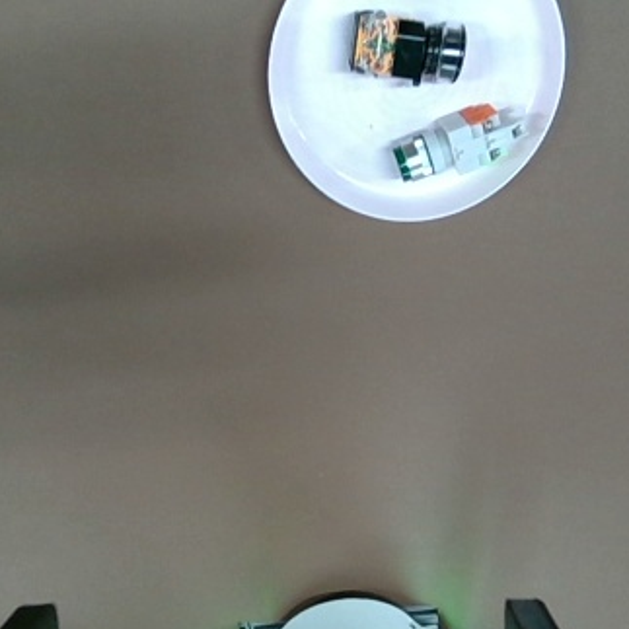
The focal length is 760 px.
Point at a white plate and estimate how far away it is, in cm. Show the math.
Position in the image: (351, 129)
Opposite edges: (271, 65), (563, 65)
Size in pixels = 563 - 271 = 292 px
Real size ≈ 18.3 cm
Depth = focal length × real size / size in pixels = 760 × 18.3 / 292 = 47.6 cm
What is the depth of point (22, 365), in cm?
55.6
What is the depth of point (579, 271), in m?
0.552
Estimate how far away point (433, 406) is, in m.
0.599
